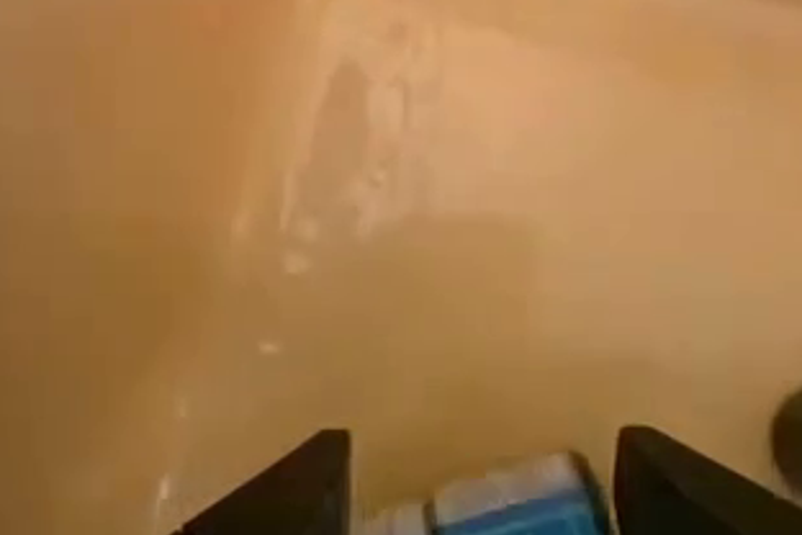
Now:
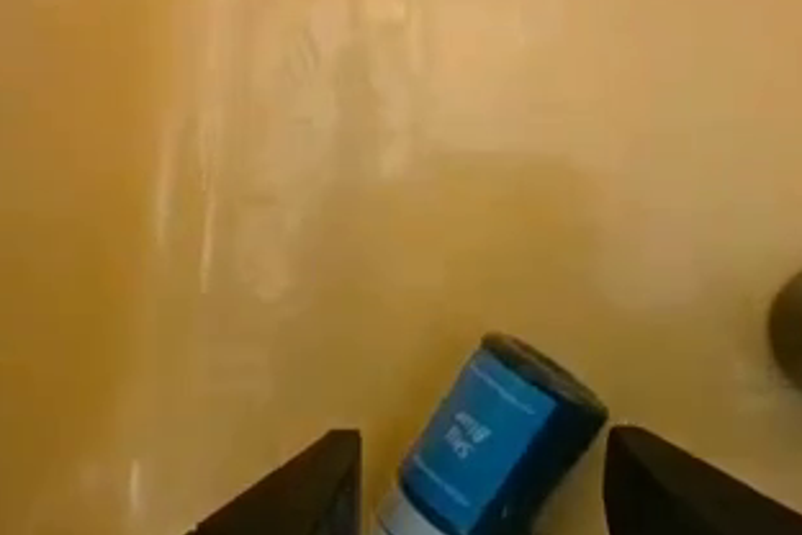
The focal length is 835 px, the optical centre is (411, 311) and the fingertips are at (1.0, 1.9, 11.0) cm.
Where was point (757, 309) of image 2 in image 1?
[760, 414]
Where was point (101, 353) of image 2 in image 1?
[147, 367]
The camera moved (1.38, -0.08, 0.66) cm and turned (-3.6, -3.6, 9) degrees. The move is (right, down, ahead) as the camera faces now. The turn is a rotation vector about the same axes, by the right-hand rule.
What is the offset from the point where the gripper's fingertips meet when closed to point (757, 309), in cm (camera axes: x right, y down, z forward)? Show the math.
In image 1: (760, 414)
Lens distortion: small
Without the rotation = (760, 414) rotated by (3.6, 3.6, -9) degrees = (830, 302)
Shift in x = 830 − 757 = 73 px
Pixels from centre = 830 − 411 = 419 px
Depth = (focal length × move right − pixels from centre × move ahead) ÷ shift = (835 × 1.38 − 419 × 0.66) ÷ 73 = (1152.3 − 276.54) ÷ 73 = 875.76 ÷ 73 = 12.0 cm
Right of the camera = (x − centre x) × depth ÷ focal length = (757 − 411) × 12.0 ÷ 835 = 5.0 cm
Down from the camera = (y − centre y) × depth ÷ focal length = (309 − 311) × 12.0 ÷ 835 = 0.0 cm
From the fingertips = (right, down, depth) − fingertips = (5.0, 0.0, 12.0) − (1.0, 1.9, 11.0) = (4.0, -1.9, 1.0) cm
Between the fingers? no
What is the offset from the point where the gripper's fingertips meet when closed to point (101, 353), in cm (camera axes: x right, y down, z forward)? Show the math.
In image 1: (147, 367)
Lens distortion: small
Without the rotation = (147, 367) rotated by (3.6, 3.6, -9) degrees = (212, 350)
Shift in x = 212 − 101 = 111 px
Pixels from centre = 212 − 411 = -199 px
Depth = (focal length × move right − pixels from centre × move ahead) ÷ shift = (835 × 1.38 − (-199) × 0.66) ÷ 111 = (1152.3 − (-131.34)) ÷ 111 = 1283.64 ÷ 111 = 11.6 cm
Right of the camera = (x − centre x) × depth ÷ focal length = (101 − 411) × 11.6 ÷ 835 = -4.3 cm
Down from the camera = (y − centre y) × depth ÷ focal length = (353 − 311) × 11.6 ÷ 835 = 0.6 cm
From the fingertips = (right, down, depth) − fingertips = (-4.3, 0.6, 11.6) − (1.0, 1.9, 11.0) = (-5.3, -1.3, 0.6) cm
Between the fingers? no
